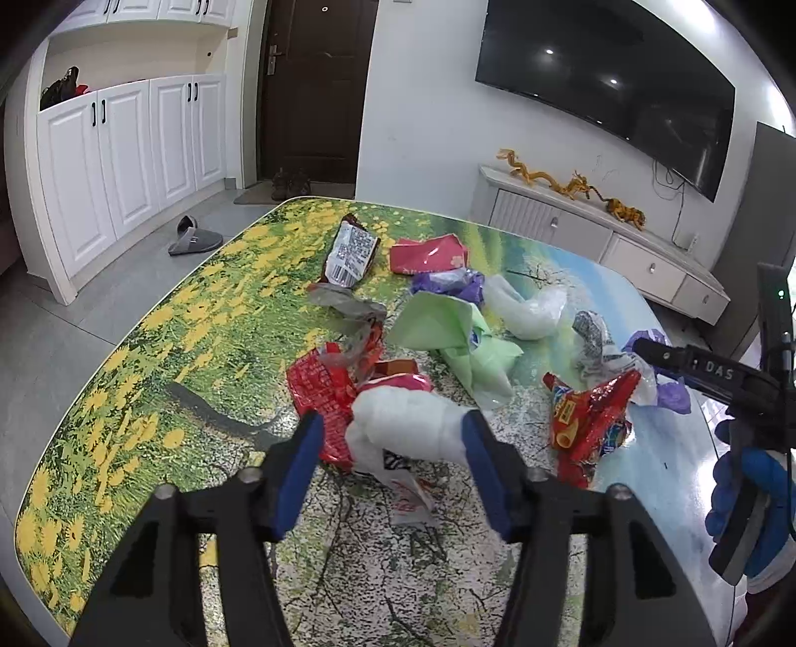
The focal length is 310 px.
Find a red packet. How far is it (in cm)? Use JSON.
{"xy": [435, 255], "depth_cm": 27.1}
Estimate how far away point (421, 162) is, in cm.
130.5
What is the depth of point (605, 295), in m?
0.34
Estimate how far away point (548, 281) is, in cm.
33.2
